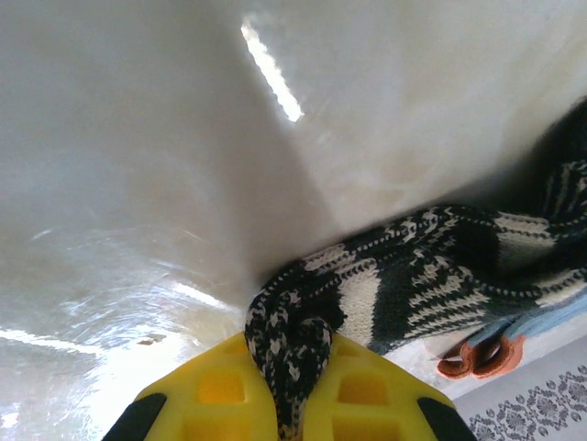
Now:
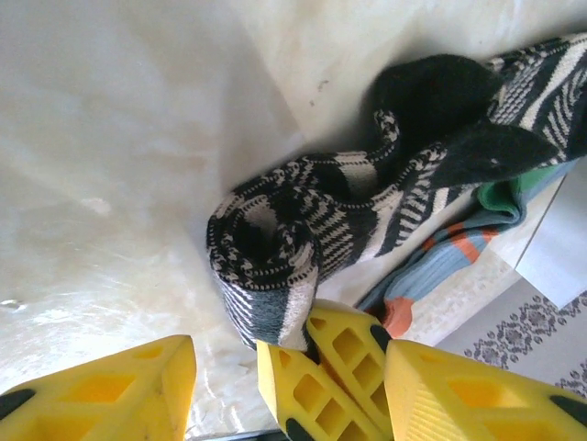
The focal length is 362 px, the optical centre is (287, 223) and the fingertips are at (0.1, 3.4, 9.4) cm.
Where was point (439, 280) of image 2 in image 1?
[566, 318]
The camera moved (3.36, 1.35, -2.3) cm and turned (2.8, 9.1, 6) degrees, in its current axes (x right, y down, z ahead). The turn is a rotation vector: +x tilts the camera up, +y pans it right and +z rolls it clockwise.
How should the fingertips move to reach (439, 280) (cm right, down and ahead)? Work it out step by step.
Match in image 1: (566, 318)
Lens distortion: small
Without the rotation = (566, 318) rotated by (-2.8, -9.1, -6) degrees = (494, 302)
Shift in x = 494 − 439 = 55 px
Pixels from centre = 494 − 287 = 207 px
Depth = (focal length × move right − pixels from centre × move ahead) / shift = (362 × 3.36 − 207 × (-2.3)) / 55 = (1216.32 − (-476.1)) / 55 = 1692.42 / 55 = 30.8 cm
Right of the camera = (x − centre x) × depth / focal length = (439 − 287) × 30.8 / 362 = 12.9 cm
Down from the camera = (y − centre y) × depth / focal length = (280 − 223) × 30.8 / 362 = 4.8 cm
Offset = (right, down, depth) − fingertips = (12.9, 4.8, 30.8) − (0.1, 3.4, 9.4) = (12.8, 1.4, 21.4) cm
Between the fingers? no
